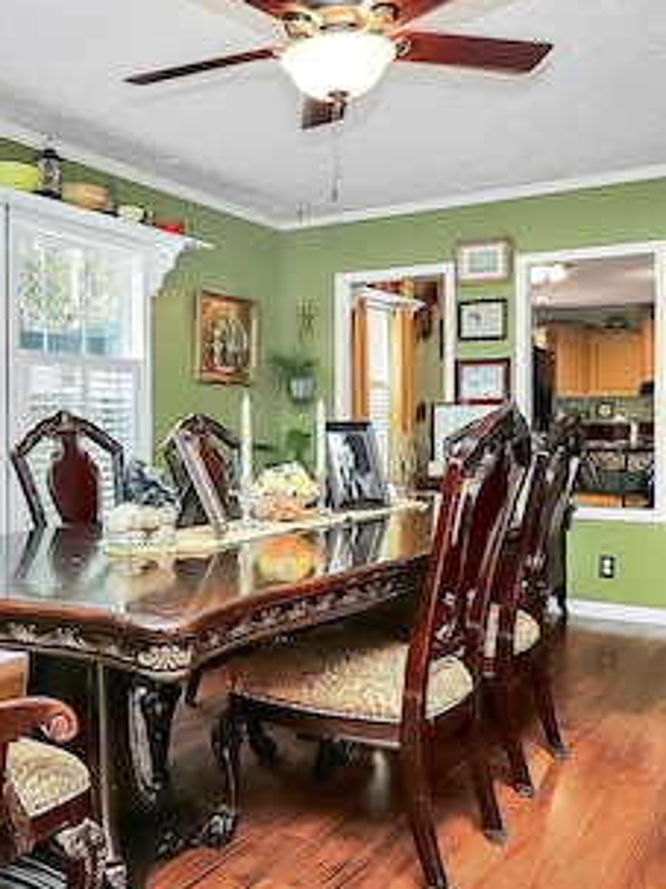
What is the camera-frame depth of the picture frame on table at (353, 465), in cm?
328.1
